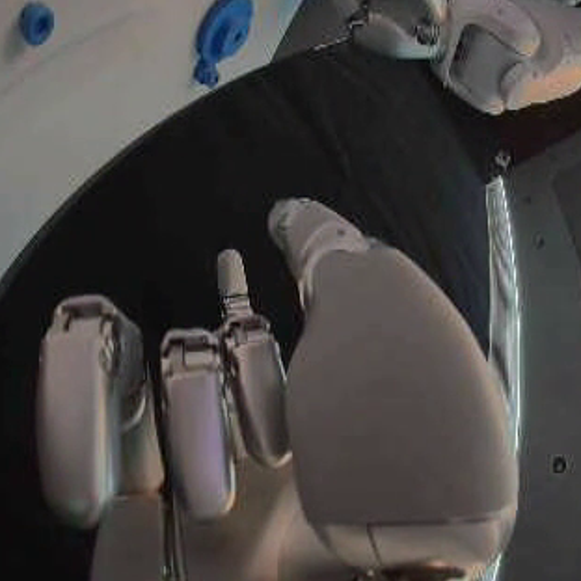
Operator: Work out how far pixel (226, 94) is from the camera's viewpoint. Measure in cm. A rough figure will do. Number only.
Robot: 26
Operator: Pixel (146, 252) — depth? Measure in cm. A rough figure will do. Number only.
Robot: 19
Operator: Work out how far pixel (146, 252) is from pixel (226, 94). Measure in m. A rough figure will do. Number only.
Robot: 0.18
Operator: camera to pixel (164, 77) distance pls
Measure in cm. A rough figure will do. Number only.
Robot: 16
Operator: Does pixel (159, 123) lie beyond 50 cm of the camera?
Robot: No.
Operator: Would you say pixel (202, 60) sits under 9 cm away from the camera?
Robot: No.
